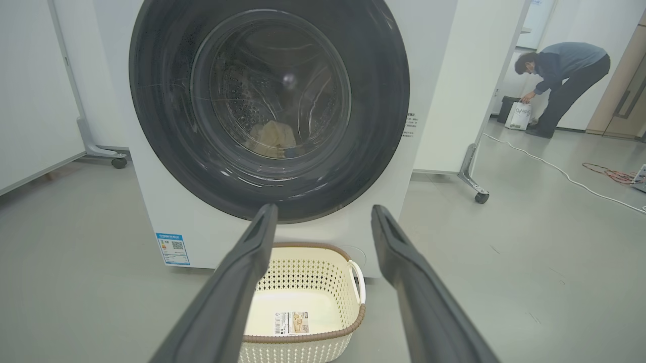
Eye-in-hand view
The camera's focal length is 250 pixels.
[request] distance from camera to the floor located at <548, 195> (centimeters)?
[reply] 126.2 cm
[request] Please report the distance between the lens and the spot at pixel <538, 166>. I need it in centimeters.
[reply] 165.8 cm
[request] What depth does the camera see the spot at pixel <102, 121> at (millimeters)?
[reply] 1093 mm
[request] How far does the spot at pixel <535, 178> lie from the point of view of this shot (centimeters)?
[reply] 145.1 cm
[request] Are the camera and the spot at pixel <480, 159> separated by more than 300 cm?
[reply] no
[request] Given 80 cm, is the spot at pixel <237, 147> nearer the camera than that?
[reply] yes
